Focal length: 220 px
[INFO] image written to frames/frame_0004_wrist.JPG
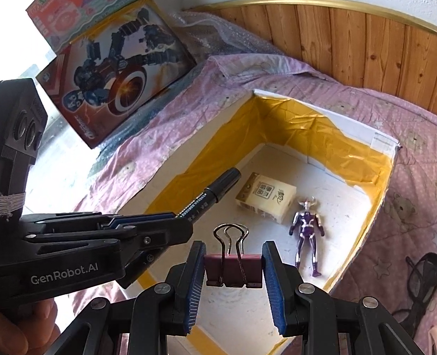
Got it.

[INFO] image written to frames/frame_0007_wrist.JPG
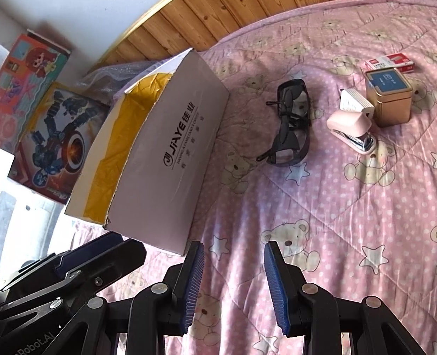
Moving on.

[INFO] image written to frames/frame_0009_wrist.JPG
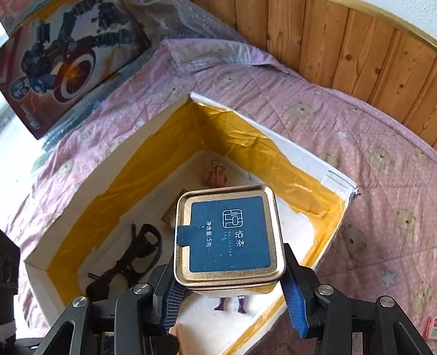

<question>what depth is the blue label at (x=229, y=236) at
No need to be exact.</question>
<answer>9 centimeters</answer>
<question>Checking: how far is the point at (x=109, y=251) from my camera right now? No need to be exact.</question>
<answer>29 centimeters</answer>
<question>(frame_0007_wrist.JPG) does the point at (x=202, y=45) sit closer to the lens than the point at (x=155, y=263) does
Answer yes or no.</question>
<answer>No</answer>
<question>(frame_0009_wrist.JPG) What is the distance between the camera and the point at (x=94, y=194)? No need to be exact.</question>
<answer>23 centimeters</answer>
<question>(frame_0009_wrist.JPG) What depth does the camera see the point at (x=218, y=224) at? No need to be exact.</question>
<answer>9 centimeters</answer>
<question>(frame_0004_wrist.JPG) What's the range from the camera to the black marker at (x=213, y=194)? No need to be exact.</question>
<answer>17 centimeters</answer>
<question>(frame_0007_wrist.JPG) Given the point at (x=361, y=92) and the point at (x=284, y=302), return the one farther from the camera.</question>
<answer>The point at (x=361, y=92)</answer>
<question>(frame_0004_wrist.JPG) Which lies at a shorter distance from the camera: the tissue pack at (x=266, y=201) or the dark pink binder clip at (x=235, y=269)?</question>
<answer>The dark pink binder clip</answer>
